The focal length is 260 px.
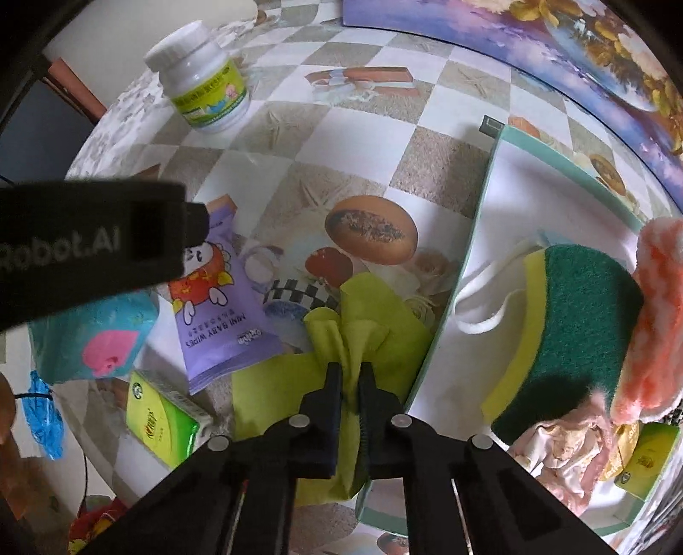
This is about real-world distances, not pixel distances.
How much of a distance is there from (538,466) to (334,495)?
10.0cm

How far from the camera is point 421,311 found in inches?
5.20

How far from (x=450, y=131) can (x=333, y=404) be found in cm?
18.3

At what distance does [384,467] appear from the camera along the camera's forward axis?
63mm

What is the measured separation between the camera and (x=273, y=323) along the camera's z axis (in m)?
0.14

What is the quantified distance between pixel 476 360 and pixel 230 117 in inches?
9.67

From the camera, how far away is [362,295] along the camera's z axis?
0.13 m

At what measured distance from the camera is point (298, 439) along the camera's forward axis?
0.07 metres

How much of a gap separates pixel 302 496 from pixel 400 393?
0.271ft

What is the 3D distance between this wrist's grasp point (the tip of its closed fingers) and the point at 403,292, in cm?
5.0

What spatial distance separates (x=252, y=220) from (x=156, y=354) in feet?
0.38

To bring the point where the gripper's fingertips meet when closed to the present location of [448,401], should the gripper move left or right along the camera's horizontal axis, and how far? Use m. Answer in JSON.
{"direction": "right", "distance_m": 0.051}

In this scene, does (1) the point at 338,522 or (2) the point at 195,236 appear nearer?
(2) the point at 195,236

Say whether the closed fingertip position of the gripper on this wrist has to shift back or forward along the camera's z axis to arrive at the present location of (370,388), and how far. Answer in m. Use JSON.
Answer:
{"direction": "back", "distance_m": 0.028}

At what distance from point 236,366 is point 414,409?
95 millimetres

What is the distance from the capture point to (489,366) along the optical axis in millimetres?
120

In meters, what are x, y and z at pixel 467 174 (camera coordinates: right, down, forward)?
(0.077, -0.080, 0.140)

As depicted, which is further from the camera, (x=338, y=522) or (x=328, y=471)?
(x=338, y=522)

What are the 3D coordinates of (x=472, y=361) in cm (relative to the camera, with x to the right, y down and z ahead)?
(6.5, 3.1, 12.1)

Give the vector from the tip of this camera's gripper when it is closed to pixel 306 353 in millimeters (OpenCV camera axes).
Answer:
(-22, -9, 6)

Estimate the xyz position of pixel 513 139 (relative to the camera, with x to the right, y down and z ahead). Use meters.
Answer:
(0.103, -0.099, 0.114)

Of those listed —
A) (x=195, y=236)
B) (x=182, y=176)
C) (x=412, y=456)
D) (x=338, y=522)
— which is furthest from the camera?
(x=182, y=176)

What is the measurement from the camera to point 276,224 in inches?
5.86

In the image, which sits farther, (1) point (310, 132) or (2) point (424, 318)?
(1) point (310, 132)

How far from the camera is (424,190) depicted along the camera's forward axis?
5.56 inches

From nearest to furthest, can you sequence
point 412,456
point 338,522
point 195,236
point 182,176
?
point 412,456
point 195,236
point 338,522
point 182,176

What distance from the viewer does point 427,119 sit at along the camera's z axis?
0.15 m
